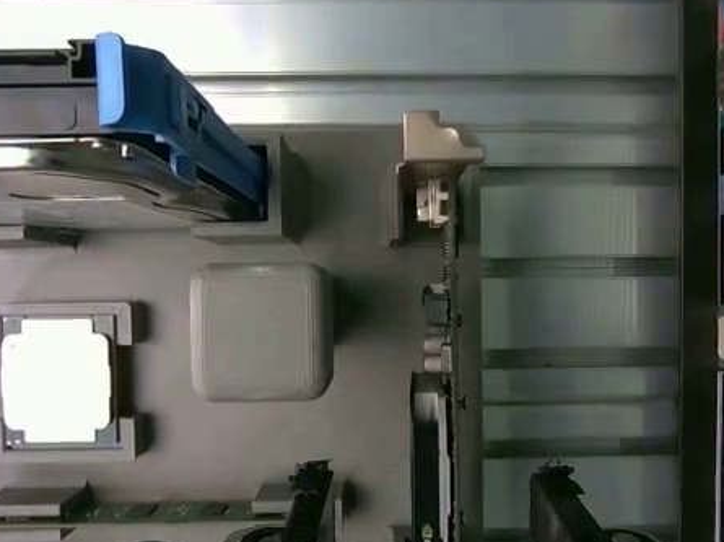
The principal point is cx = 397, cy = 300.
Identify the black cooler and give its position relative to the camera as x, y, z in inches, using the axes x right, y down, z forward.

[0.4, 2.5, 7.9]

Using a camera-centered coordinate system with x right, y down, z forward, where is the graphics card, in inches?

[0.4, 1.1, 8.0]

